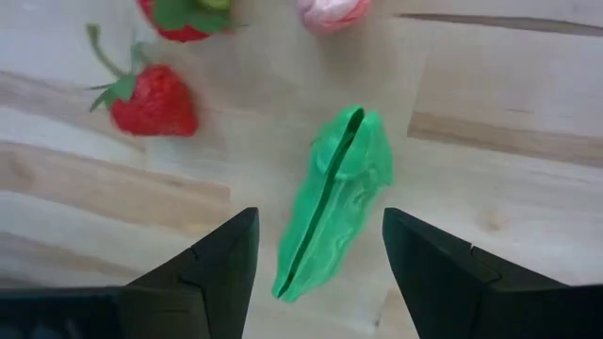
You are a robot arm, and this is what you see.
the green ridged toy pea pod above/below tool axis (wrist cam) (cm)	0.6 up
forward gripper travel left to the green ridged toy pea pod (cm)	0.6
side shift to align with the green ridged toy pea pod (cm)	0.2 to the right
